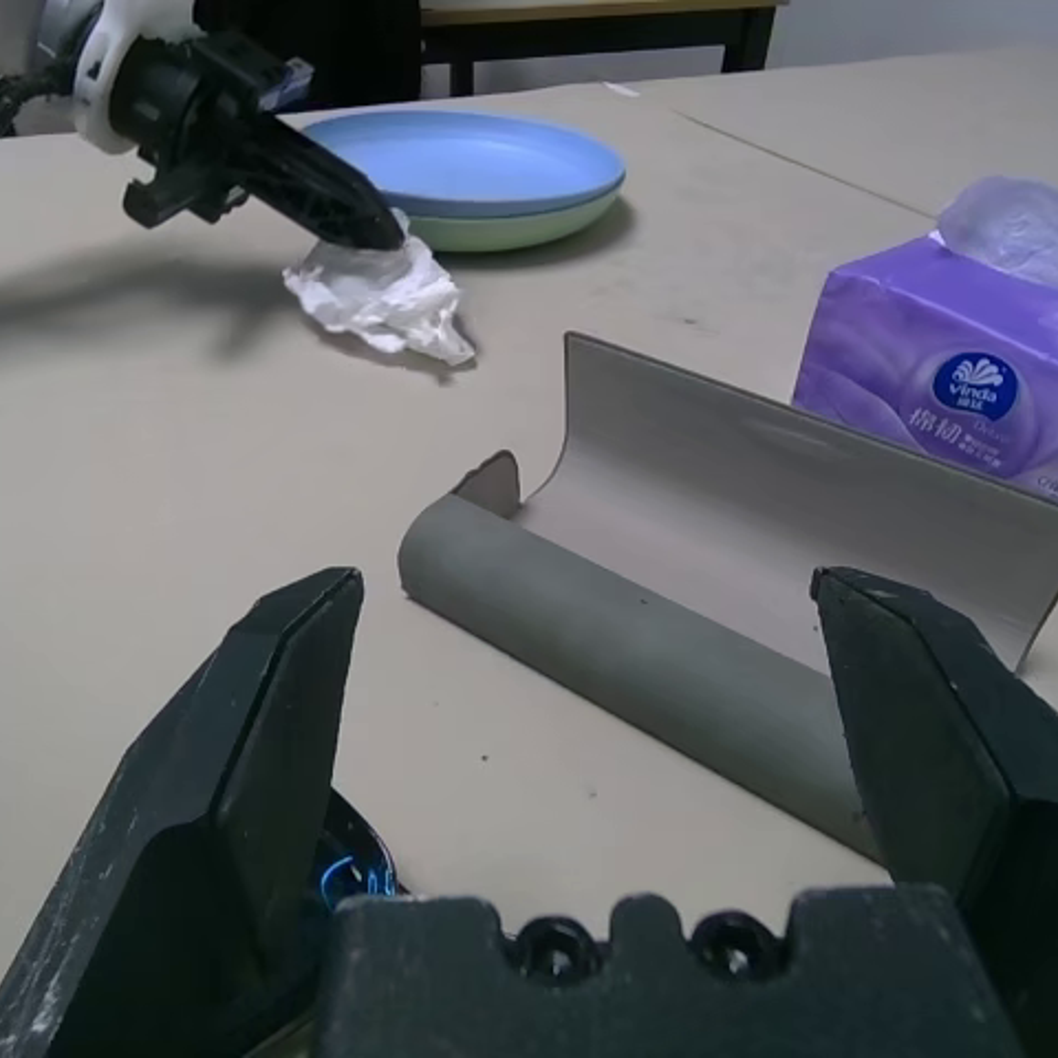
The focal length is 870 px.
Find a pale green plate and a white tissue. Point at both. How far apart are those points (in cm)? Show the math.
Pale green plate: pixel (448, 232), depth: about 41.8 cm
White tissue: pixel (393, 298), depth: about 35.0 cm
Gap in the image plane: about 5.4 cm
Depth gap = 41.8 - 35.0 = 6.8 cm
Straight-line distance = sqrt(gap in the image plane^2 + depth gap^2) = sqrt(5.4^2 + 6.8^2) = 8.7 cm
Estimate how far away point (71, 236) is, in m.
0.450
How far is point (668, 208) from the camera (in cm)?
52.5
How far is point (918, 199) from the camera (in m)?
0.568
